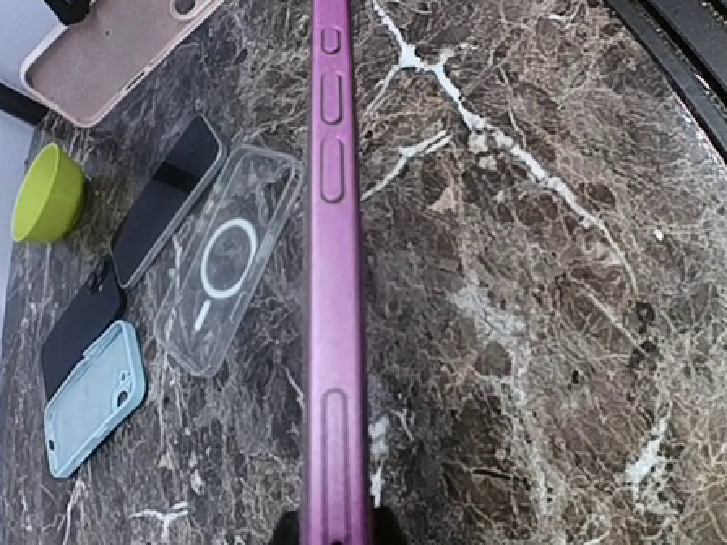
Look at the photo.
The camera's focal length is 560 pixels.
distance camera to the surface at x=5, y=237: 69 cm
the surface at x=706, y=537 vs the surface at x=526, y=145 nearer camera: the surface at x=706, y=537
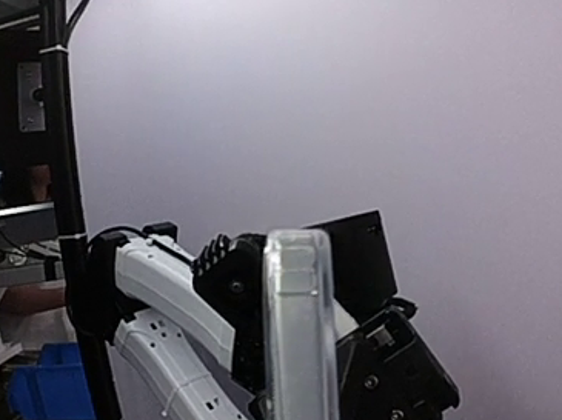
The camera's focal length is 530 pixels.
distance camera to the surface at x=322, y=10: 63 cm
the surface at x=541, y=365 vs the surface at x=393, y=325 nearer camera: the surface at x=393, y=325
